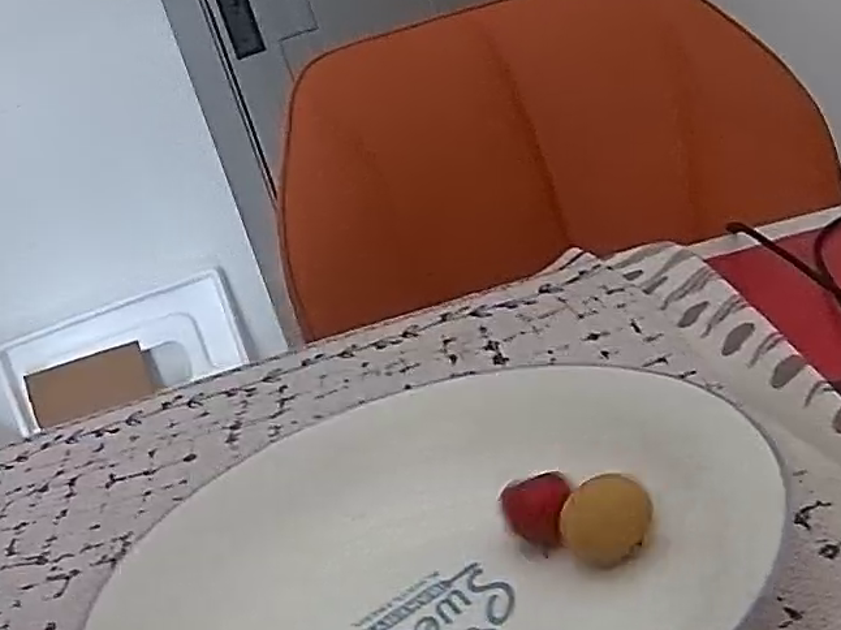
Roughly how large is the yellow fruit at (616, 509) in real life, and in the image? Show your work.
Actual size ≈ 2.7 cm
Edge pixels: (573, 553), (641, 485)
Apparent size = √((641 - 573)² + (553 - 485)²) = 96 px
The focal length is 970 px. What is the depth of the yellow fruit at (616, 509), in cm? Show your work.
Distance = focal length · actual size / apparent size = 970 · 2.7 / 96 = 27.3 cm
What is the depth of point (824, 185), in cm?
67.2
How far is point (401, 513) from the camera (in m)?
0.326
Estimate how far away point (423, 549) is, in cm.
31.5
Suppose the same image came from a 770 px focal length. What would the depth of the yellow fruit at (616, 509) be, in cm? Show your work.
Distance = focal length · actual size / apparent size = 770 · 2.7 / 96 = 21.7 cm
